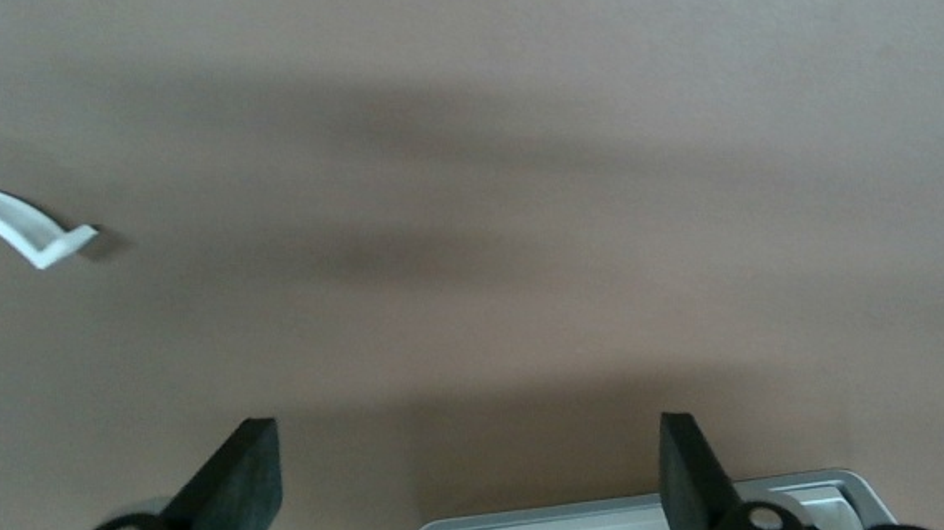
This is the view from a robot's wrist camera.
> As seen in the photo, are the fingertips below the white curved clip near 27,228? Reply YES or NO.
YES.
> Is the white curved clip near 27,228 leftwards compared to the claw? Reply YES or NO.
YES.
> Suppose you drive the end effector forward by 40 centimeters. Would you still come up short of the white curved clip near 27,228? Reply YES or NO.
NO.
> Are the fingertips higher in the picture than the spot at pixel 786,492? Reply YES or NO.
YES.
